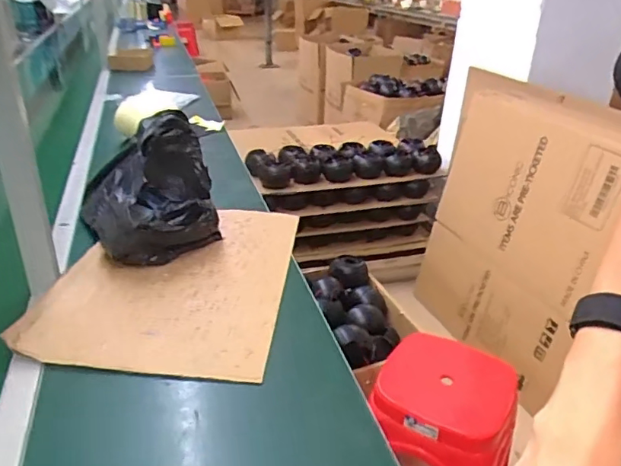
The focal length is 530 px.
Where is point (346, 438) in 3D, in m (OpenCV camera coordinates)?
(0.040, 0.230, 0.589)

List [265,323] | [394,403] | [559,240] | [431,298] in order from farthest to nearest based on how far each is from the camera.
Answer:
[431,298] > [559,240] > [394,403] > [265,323]

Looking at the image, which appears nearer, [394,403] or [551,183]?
[394,403]

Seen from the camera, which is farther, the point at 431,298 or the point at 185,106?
the point at 431,298

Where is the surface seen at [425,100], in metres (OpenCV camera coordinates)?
(0.606, -0.694, 2.770)

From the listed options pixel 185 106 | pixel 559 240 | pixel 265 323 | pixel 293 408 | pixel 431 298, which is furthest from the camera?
pixel 431 298

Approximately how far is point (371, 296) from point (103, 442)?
1.104m

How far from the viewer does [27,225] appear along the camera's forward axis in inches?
32.05

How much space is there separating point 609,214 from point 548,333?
40.0 cm

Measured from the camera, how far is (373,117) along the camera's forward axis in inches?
106.13

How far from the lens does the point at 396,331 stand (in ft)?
4.993

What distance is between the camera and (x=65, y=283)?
0.830 metres

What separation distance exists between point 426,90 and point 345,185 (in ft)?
3.419

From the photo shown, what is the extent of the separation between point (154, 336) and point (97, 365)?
82 mm

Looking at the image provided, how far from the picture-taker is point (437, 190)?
2.186 meters

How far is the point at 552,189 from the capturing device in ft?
4.927

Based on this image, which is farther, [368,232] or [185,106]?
[368,232]

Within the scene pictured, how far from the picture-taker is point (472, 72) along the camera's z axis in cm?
195.1

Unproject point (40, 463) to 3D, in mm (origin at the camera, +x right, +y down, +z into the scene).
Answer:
(-274, 234, 535)

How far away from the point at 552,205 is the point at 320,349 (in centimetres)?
104.3

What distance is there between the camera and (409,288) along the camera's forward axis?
6.965ft

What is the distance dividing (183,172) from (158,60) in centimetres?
153.8

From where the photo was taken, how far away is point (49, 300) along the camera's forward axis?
0.789m
